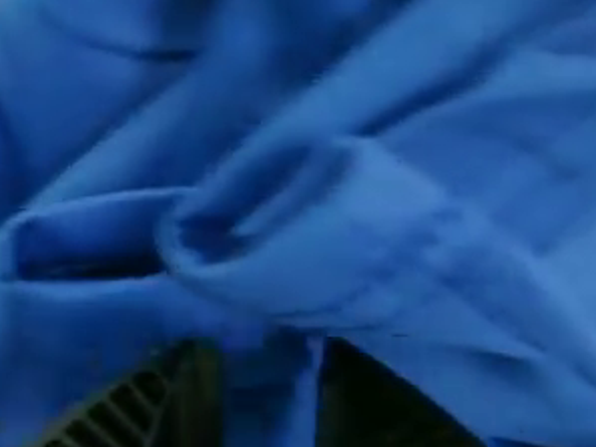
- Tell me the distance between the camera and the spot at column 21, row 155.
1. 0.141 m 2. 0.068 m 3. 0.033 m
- 1.
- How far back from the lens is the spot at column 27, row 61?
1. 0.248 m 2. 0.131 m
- 2.
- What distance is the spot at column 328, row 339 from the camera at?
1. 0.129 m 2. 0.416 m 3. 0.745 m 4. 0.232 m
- 1.
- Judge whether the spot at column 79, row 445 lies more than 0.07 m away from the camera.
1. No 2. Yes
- 2.
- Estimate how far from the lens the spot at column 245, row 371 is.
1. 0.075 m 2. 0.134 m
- 2.
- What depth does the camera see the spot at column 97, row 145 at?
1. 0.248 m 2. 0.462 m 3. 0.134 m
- 3.
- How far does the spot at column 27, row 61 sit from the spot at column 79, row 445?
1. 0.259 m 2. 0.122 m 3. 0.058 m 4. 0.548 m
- 3.
